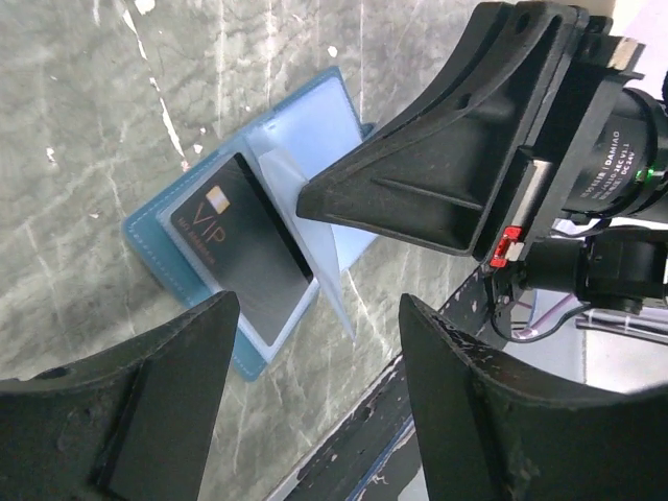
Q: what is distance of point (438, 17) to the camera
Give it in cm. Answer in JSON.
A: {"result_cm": 32.8}
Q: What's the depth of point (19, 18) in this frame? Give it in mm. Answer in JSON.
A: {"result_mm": 138}
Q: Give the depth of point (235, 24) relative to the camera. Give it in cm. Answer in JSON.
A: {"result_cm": 19.7}
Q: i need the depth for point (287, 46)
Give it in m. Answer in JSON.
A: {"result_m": 0.221}
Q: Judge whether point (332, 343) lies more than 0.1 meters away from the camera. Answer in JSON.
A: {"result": true}
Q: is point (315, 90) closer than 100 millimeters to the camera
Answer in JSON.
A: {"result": false}
